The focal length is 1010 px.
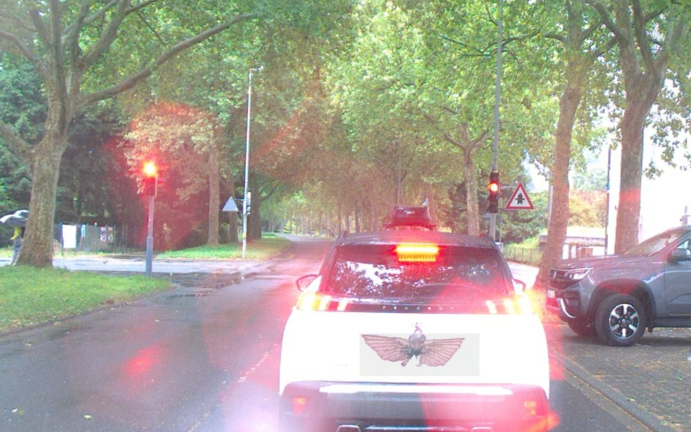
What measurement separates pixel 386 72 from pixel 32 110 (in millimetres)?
23677

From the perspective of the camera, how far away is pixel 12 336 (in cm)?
1465

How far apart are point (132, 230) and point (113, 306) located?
176 ft

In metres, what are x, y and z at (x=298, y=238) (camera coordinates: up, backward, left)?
(-0.14, -6.31, 0.29)

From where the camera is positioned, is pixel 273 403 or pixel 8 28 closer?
pixel 273 403

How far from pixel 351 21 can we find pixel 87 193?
4344 centimetres

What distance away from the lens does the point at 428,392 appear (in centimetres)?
608

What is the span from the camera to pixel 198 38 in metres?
35.9

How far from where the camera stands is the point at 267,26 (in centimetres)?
3122

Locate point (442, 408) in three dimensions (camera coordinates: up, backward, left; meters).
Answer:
(-1.10, -6.07, -0.58)

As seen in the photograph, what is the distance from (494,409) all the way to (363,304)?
1.00 metres

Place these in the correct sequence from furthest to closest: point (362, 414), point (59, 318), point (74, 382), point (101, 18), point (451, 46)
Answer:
point (451, 46) > point (101, 18) > point (59, 318) > point (74, 382) > point (362, 414)

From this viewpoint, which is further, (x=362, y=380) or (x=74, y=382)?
(x=74, y=382)

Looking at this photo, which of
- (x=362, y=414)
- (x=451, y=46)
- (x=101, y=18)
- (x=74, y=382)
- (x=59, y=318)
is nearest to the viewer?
(x=362, y=414)

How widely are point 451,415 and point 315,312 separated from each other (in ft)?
3.38

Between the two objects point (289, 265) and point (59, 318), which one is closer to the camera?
point (289, 265)

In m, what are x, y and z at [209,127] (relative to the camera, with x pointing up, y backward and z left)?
(4.51, -55.05, 7.22)

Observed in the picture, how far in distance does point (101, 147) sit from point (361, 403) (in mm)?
63757

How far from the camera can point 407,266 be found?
20.2 ft

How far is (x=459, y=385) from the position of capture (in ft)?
20.0

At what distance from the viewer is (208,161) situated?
204 ft

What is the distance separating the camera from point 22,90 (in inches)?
2360

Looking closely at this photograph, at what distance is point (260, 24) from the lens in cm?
3164
